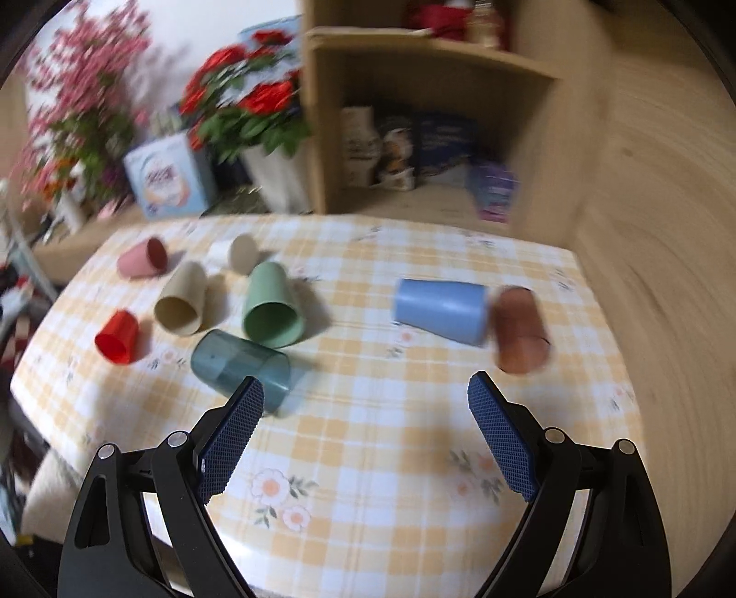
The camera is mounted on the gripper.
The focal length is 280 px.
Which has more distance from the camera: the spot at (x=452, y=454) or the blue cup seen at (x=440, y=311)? the blue cup seen at (x=440, y=311)
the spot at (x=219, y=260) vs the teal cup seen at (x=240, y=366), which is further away the spot at (x=219, y=260)
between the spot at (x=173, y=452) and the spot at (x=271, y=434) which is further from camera the spot at (x=271, y=434)
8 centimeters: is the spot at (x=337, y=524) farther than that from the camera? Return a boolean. true
